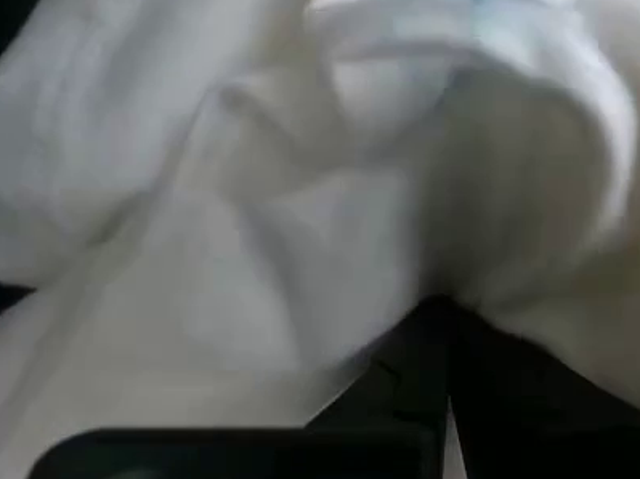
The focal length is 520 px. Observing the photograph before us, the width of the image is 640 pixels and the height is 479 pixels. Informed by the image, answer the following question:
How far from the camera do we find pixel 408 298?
0.341ft

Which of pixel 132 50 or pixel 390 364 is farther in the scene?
pixel 132 50

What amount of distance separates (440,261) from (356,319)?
0.069 ft

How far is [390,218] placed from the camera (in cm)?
10.3

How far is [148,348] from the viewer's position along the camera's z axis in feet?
0.364

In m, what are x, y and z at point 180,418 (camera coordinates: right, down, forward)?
(-0.027, 0.035, 0.108)

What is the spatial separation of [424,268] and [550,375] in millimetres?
43

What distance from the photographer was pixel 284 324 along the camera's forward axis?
10.6 centimetres

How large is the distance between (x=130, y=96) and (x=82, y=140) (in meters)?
0.013

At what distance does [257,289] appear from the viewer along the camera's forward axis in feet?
0.352

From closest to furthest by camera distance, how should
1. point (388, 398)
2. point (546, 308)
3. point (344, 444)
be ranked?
point (344, 444) → point (388, 398) → point (546, 308)

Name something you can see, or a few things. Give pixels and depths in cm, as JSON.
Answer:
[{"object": "white cloth", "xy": [409, 159], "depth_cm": 10.4}]

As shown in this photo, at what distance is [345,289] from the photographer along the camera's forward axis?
0.103 metres

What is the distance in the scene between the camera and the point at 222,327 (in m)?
0.108

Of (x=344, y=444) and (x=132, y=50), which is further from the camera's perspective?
(x=132, y=50)

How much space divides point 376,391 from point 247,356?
47 mm

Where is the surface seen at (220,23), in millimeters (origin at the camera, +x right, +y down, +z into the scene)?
(-21, -46, 113)

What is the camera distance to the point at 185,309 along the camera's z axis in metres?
0.109
